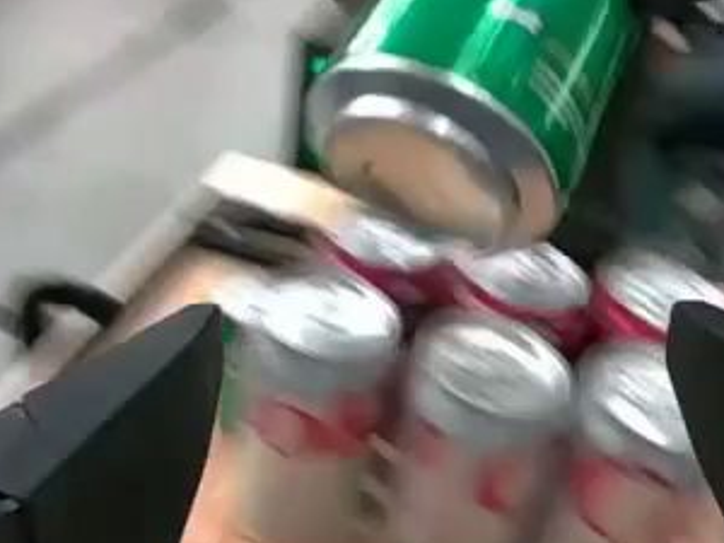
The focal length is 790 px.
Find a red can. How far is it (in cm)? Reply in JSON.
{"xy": [524, 283], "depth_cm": 35.6}
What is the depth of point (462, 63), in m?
0.165
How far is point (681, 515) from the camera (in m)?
0.306
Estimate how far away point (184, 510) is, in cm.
9.2
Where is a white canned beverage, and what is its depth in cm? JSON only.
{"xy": [324, 331], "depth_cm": 31.1}
